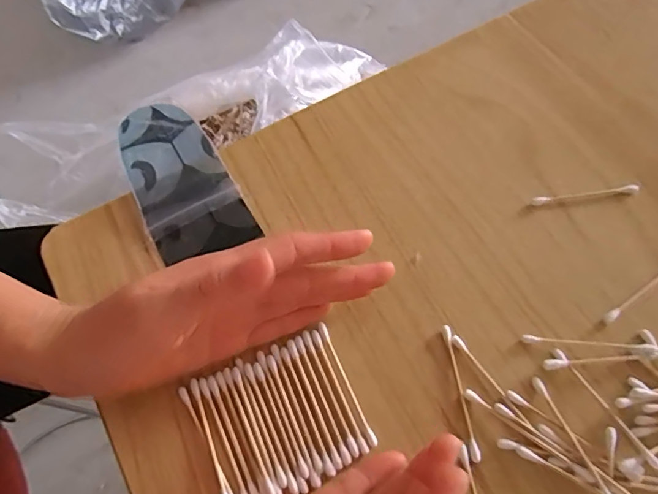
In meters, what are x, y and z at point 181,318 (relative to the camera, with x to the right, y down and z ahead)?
(-0.060, 0.029, 0.197)

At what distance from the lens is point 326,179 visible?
325 millimetres

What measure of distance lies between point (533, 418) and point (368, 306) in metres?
0.105

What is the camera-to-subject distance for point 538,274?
293mm

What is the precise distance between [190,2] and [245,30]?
6.97 inches

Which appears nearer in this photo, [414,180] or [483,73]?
[414,180]

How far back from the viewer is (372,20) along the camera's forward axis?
110.2 cm

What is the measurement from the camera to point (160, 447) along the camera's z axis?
0.847 feet

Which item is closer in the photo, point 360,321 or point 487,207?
point 360,321

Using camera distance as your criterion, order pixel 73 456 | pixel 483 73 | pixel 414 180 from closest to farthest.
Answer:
1. pixel 414 180
2. pixel 483 73
3. pixel 73 456

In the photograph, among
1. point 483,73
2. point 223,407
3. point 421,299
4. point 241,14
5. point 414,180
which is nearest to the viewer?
point 223,407

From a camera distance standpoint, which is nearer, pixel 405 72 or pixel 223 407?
pixel 223 407

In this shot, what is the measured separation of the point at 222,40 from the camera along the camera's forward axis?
42.98 inches

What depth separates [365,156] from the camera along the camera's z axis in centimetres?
33.4

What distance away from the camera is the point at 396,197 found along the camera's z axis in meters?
0.320

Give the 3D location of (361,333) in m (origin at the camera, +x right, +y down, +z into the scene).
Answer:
(0.019, 0.050, 0.282)

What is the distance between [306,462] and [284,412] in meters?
0.027

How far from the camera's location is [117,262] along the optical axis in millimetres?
305

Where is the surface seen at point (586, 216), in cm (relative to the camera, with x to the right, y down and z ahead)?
(16.3, -1.9, 31.0)

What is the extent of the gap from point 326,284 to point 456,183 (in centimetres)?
12.6

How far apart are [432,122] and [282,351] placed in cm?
19.1

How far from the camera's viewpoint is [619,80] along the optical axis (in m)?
0.356

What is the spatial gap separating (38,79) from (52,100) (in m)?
0.079
